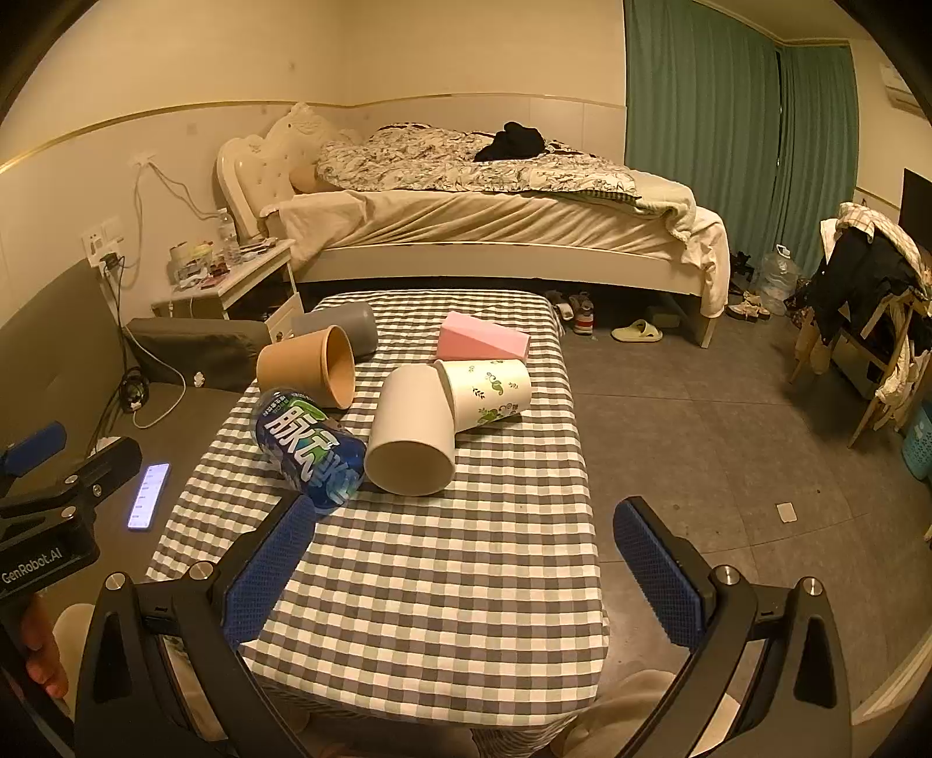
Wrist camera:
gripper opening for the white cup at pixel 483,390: 2.3 inches
